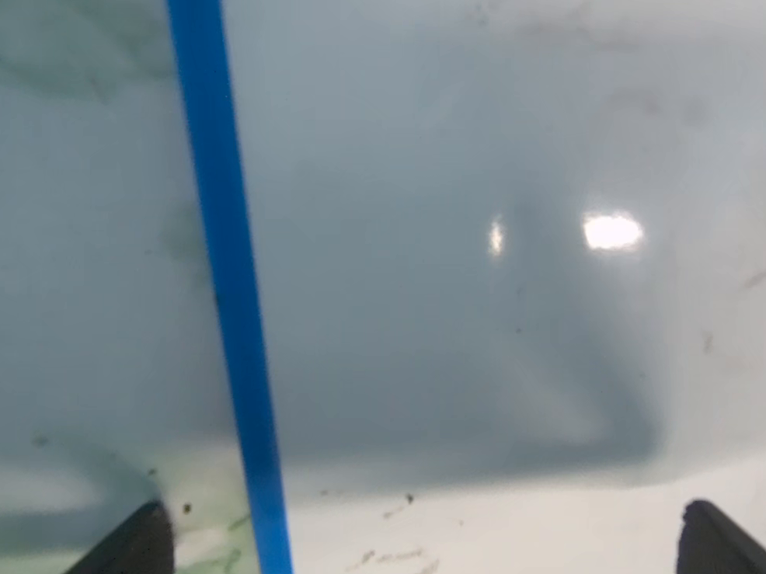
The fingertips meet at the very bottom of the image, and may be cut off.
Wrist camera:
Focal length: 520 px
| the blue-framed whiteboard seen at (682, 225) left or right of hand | Right. |
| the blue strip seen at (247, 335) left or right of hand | Left. |
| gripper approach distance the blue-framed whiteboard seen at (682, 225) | 13mm. |
